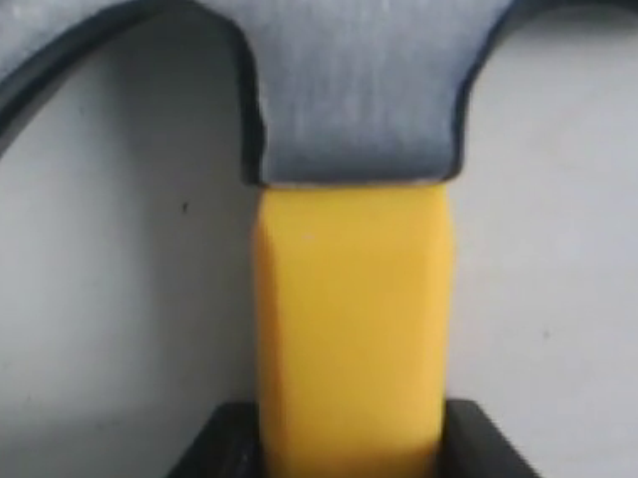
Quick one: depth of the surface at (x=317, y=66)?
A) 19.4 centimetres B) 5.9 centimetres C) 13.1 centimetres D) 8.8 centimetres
D) 8.8 centimetres
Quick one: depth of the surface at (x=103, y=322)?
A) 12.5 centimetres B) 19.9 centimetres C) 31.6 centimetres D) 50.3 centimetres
A) 12.5 centimetres
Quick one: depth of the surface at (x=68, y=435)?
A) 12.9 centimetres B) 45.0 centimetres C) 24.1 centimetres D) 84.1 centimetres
A) 12.9 centimetres
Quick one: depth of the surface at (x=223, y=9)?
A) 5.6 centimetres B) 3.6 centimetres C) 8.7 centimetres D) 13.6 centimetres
C) 8.7 centimetres
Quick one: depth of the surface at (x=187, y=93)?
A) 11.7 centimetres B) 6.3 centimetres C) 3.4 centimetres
A) 11.7 centimetres
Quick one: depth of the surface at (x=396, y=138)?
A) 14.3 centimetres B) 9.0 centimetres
B) 9.0 centimetres
